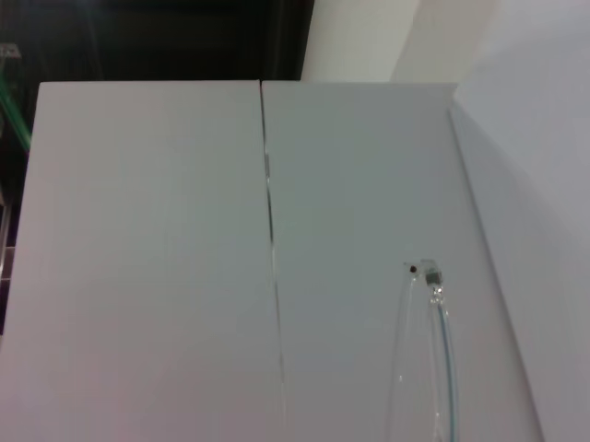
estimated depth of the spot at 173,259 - 87.6 cm.
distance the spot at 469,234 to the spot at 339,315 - 26.6 cm.
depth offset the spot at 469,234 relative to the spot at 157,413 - 16.4 cm.
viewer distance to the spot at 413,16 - 197.2 cm.
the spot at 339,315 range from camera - 85.6 cm.
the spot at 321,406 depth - 79.5 cm.
